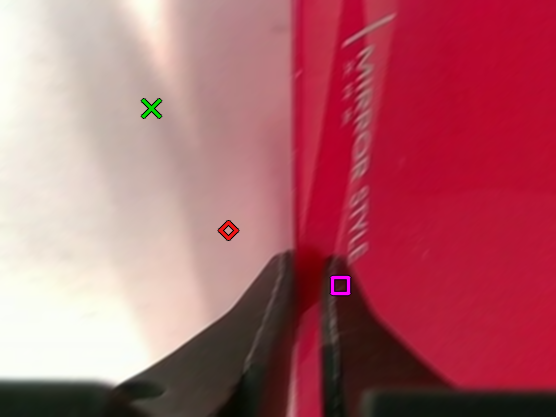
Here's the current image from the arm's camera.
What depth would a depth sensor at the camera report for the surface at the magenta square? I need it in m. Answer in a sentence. From the viewpoint of this photo, the surface at the magenta square is 0.123 m away.
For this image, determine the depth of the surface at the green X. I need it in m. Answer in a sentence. The camera's distance to the surface at the green X comes out to 0.188 m.
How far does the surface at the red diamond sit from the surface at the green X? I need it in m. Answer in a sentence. The estimated distance from the surface at the red diamond to the surface at the green X is 0.045 m.
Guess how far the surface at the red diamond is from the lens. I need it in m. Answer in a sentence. Looking through the camera, the surface at the red diamond is about 0.209 m away.
